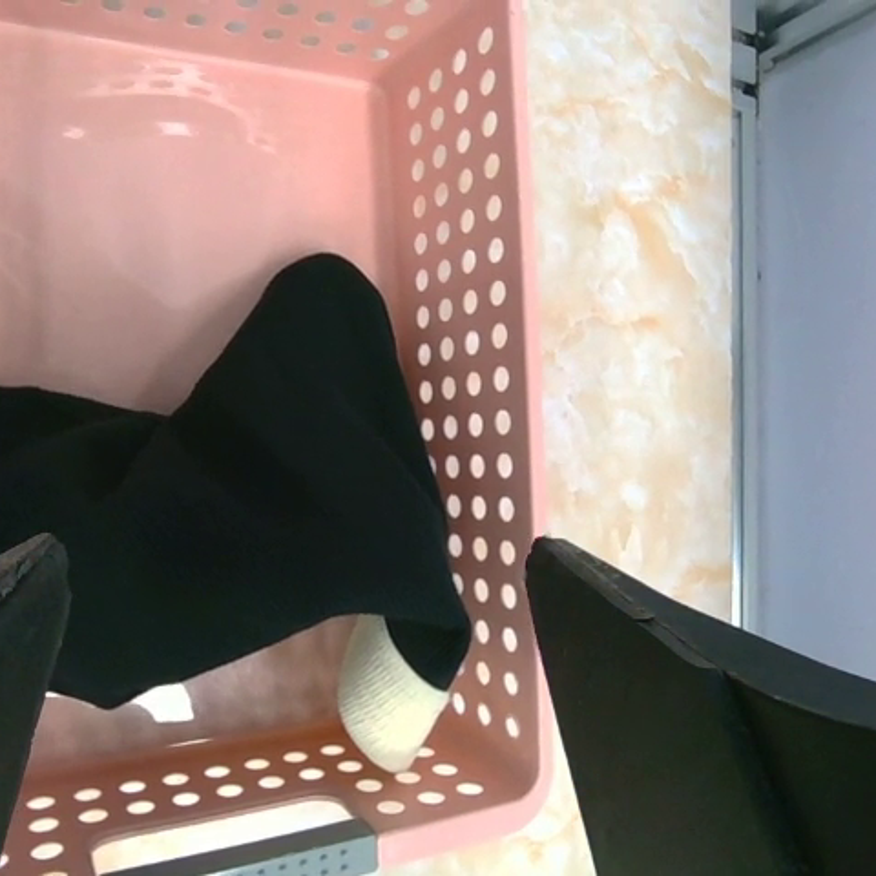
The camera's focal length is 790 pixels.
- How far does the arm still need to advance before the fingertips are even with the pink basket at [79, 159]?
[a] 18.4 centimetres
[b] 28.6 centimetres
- a
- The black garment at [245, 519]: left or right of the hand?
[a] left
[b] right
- a
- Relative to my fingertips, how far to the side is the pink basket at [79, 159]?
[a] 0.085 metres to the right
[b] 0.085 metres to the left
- b
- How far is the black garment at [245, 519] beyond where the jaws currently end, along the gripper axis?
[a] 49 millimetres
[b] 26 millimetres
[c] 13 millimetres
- a
